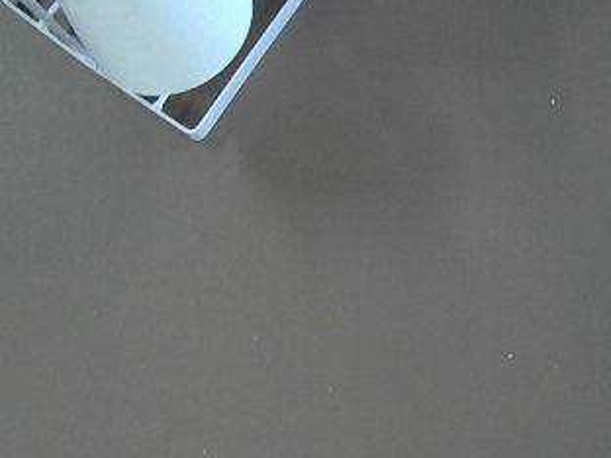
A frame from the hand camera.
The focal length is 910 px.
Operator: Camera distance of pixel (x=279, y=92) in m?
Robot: 0.494 m.
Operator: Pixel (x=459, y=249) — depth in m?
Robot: 0.465 m.
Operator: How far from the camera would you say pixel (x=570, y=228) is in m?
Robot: 0.458 m.
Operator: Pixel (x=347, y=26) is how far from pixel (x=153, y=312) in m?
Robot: 0.183 m.
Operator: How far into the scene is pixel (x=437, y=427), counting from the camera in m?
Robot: 0.451 m.
